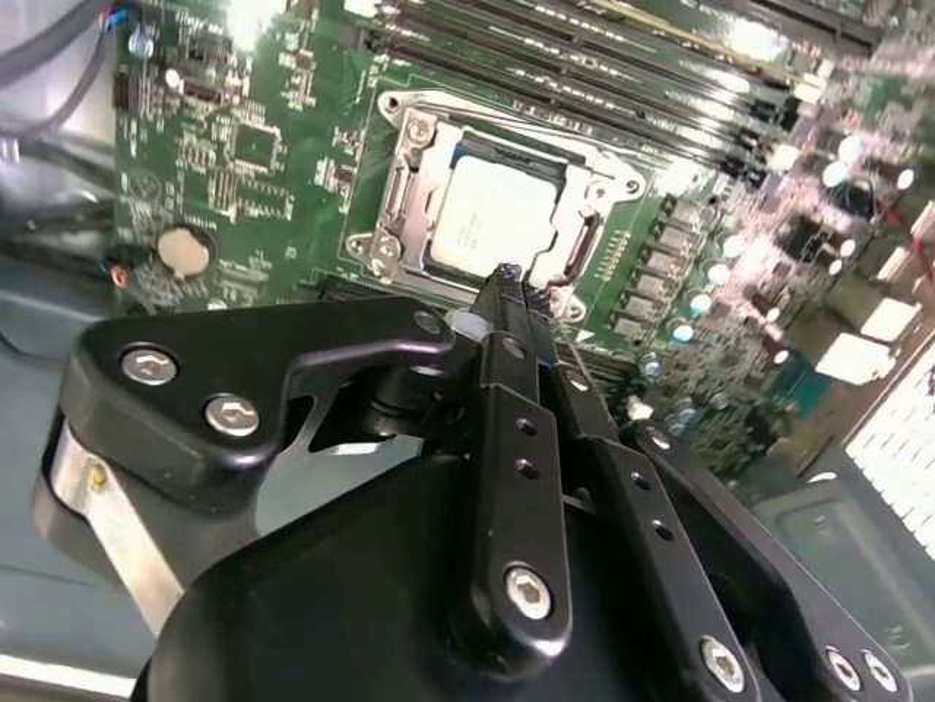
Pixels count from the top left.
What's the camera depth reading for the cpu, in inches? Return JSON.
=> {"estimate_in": 8.6}
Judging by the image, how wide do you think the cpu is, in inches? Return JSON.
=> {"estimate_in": 1.8}
